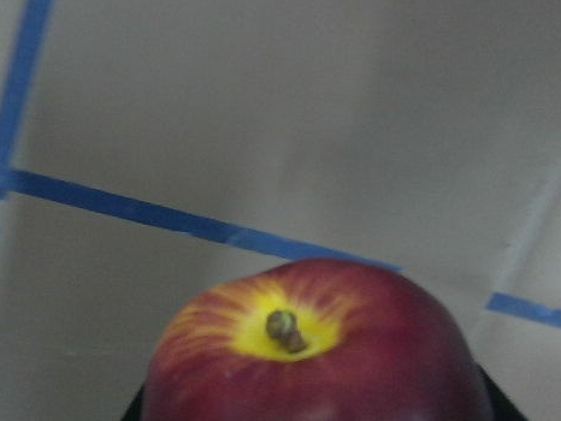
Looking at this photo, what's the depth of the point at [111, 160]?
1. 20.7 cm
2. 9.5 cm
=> 1
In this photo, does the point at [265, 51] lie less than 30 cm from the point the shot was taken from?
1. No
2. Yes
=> 2
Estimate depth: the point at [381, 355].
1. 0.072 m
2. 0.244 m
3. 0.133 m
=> 3
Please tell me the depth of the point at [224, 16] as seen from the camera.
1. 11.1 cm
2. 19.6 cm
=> 2
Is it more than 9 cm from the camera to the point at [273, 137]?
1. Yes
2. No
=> 1
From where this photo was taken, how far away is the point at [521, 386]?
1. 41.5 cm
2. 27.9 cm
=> 2
